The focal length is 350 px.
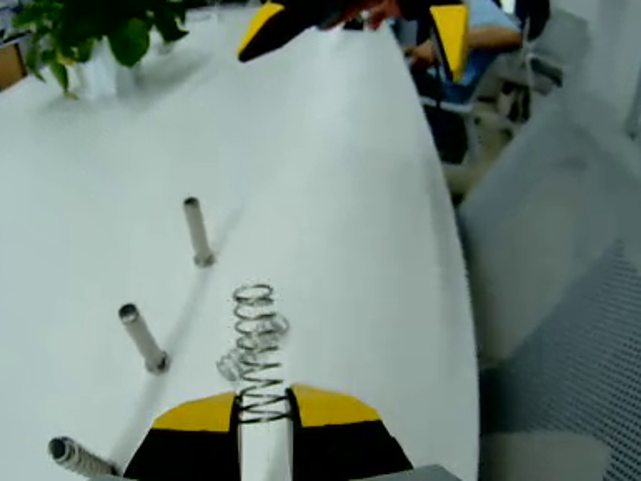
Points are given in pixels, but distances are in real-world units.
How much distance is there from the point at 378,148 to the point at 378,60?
1.422 feet

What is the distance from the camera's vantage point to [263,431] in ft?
0.586

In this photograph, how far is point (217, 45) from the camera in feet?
2.682

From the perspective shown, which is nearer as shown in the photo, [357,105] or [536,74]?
[357,105]

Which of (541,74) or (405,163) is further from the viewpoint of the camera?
(541,74)

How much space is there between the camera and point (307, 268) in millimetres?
271

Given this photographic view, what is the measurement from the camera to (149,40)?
19.01 inches

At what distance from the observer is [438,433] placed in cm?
18.3

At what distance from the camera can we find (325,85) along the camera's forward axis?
0.570 metres

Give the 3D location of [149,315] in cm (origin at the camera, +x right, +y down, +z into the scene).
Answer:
(-12.0, 5.5, 22.7)

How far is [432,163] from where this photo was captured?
1.300 feet

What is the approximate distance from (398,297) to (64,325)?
0.831ft

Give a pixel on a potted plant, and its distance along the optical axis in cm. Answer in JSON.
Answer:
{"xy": [112, 7], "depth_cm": 41.0}

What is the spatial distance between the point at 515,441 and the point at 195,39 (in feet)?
3.790

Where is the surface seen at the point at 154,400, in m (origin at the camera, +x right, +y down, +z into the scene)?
(-0.097, 0.100, 0.183)

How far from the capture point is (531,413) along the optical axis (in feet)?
0.596

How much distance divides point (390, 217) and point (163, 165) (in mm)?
255

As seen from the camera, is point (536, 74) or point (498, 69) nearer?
point (536, 74)
